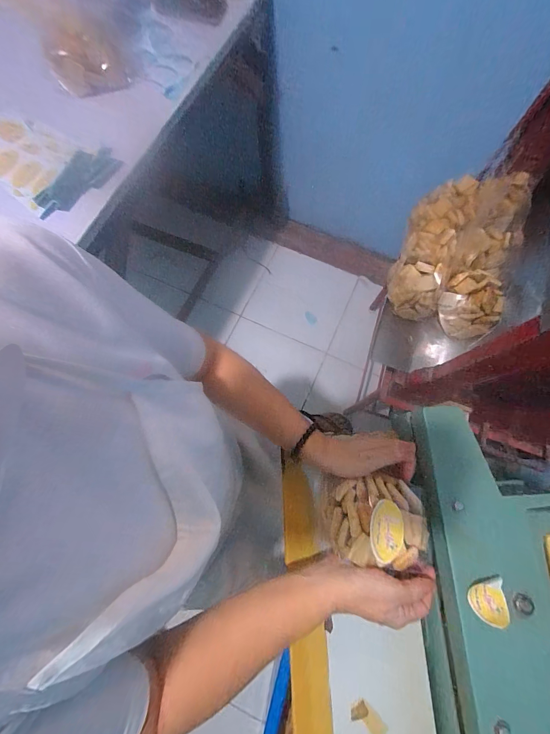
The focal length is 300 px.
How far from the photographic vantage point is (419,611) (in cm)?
33.7

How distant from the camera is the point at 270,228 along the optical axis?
1.449 m

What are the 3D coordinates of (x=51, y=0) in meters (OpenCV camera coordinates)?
(-0.565, -0.927, 0.769)

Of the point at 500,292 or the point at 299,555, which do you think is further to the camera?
the point at 500,292

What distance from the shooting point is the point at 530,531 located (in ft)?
1.236

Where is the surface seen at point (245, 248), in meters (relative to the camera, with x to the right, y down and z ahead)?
(-0.133, -0.535, 1.376)

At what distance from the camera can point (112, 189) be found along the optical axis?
0.589 meters

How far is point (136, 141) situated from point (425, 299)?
2.855ft

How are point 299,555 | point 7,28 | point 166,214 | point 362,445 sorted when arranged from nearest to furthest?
point 362,445 → point 299,555 → point 7,28 → point 166,214

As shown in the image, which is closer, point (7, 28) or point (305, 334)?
point (7, 28)

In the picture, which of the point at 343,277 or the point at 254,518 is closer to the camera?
the point at 254,518

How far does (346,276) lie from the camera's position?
4.653ft

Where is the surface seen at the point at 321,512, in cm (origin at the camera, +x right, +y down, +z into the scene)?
(5.8, 18.4, 38.3)

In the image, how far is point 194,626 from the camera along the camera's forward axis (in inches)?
12.69

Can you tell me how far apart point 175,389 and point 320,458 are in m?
0.203

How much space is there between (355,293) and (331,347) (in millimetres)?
299

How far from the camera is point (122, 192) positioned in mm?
1096

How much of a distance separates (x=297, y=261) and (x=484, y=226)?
0.884 metres

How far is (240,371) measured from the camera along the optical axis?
1.355ft

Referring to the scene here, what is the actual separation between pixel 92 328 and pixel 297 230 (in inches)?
54.01

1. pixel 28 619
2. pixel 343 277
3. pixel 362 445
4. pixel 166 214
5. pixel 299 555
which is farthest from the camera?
pixel 343 277

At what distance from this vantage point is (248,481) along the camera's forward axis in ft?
1.953

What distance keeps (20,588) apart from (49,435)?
8.3 cm
